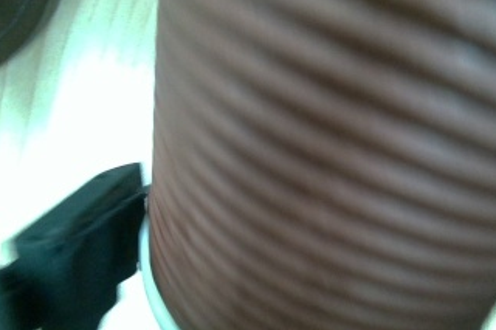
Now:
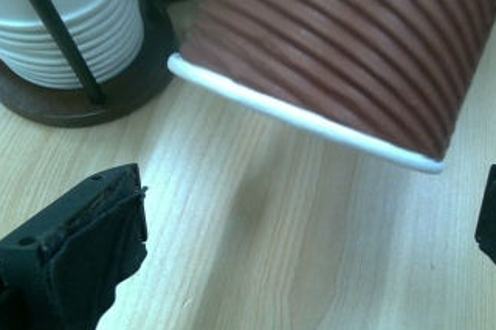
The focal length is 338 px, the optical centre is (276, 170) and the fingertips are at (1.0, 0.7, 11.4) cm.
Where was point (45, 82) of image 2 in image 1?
out of view
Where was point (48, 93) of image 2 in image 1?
out of view
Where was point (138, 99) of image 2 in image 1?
[12, 38]
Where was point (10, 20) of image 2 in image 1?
out of view
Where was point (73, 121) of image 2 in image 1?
out of view
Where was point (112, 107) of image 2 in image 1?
out of view
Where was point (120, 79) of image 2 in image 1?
out of view
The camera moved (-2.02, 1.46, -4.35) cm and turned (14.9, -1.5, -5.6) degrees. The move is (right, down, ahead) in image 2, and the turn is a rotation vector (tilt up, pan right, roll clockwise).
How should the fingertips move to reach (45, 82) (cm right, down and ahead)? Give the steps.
Same point in image 1: out of view, so can't triangulate
Depth ≈ 17.2 cm
Right of the camera = (x − centre x) × depth ÷ focal length = (45 − 276) × 17.2 ÷ 338 = -11.8 cm
Down from the camera = (y − centre y) × depth ÷ focal length = (82 − 170) × 17.2 ÷ 338 = -4.5 cm
Offset = (right, down, depth) − fingertips = (-11.8, -4.5, 17.2) − (1.0, 0.7, 11.4) = (-12.8, -5.2, 5.8) cm
Would closing now pinch that exact spot? no
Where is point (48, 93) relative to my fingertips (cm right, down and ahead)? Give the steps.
Same point in image 1: out of view, so can't triangulate
Depth ≈ 17.6 cm
Right of the camera ≈ -12.0 cm
Down from the camera ≈ -4.1 cm
Offset = (right, down, depth) − fingertips = (-12.0, -4.1, 17.6) − (1.0, 0.7, 11.4) = (-13.0, -4.8, 6.2) cm
Would closing now pinch that exact spot? no
